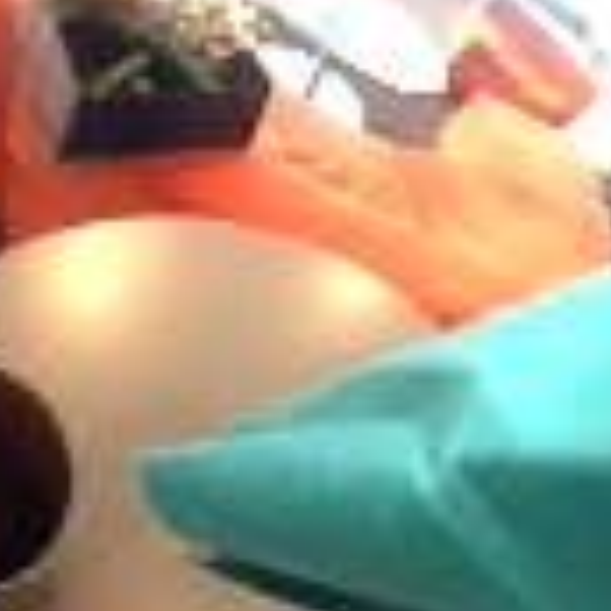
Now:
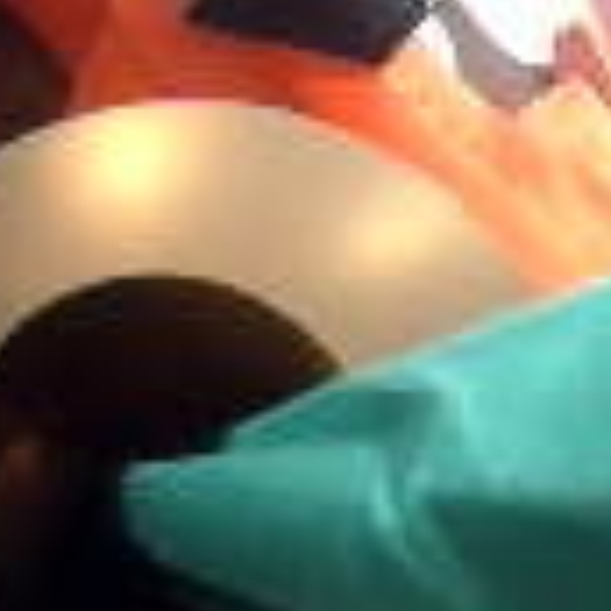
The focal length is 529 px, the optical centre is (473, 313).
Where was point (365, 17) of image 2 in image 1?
[222, 111]
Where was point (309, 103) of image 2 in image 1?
[189, 201]
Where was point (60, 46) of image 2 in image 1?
out of view
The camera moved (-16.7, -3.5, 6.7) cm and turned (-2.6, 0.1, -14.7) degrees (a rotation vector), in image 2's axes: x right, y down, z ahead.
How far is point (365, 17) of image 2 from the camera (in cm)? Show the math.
Same point in image 1: (222, 111)
Lens distortion: too large to triangulate
Estimated depth ≈ 72.0 cm
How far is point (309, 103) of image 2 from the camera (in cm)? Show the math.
Same point in image 1: (189, 201)
Lens distortion: too large to triangulate
Estimated depth ≈ 70.8 cm
